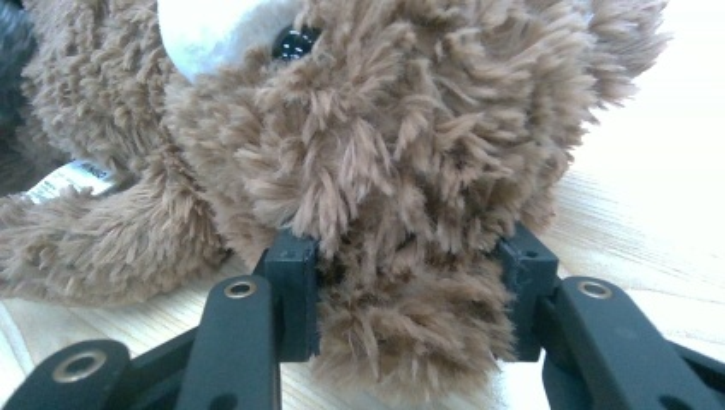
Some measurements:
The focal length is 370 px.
Q: Which is the more distant of point 110,286 and point 696,45?
A: point 696,45
Q: Estimate the true distance between point 442,332 and point 630,243. Measure in m. Number only.
A: 0.100
Q: Tell me how far into the scene point 630,347 sits, measured from the camera. Measure in m. Number only.
A: 0.052
